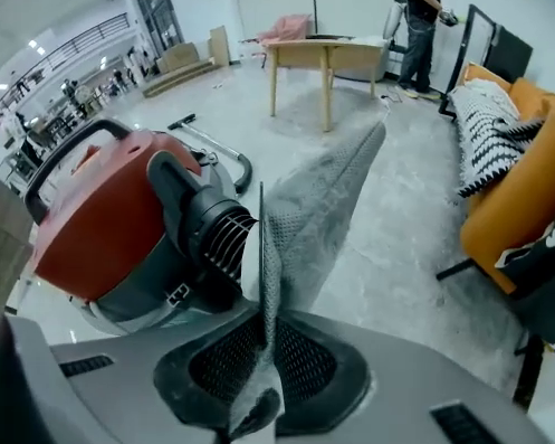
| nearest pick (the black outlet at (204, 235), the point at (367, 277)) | The black outlet at (204, 235). |
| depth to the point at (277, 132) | 926mm. |
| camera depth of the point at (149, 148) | 105mm. |
